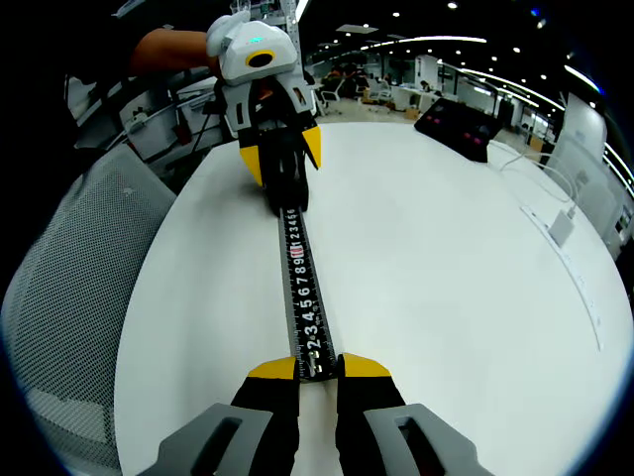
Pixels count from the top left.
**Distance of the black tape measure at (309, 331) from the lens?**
The black tape measure at (309, 331) appears at a camera distance of 0.127 m.

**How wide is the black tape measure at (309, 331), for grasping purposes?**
Edge to edge, the black tape measure at (309, 331) spans 0.025 m.

